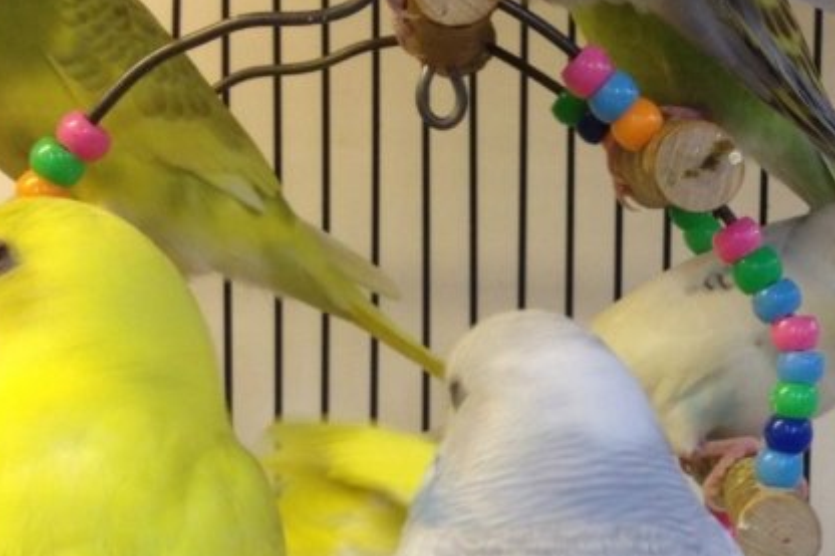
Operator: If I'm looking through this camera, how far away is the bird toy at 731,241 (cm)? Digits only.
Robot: 45.5
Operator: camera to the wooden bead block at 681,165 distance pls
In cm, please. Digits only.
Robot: 45.2
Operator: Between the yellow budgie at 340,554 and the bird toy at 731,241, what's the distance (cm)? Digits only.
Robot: 12.6
